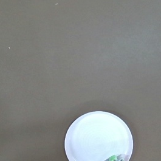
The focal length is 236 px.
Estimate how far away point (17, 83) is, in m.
0.628
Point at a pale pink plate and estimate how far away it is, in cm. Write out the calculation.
Pixel: (90, 137)
Edges: (64, 144), (133, 144)
Apparent size = 133 − 64 = 69 px
Real size ≈ 18.6 cm
Distance = focal length × real size ÷ apparent size = 236 × 18.6 ÷ 69 = 63.6 cm
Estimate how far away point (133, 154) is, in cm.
65.4
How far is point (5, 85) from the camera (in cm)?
63.0
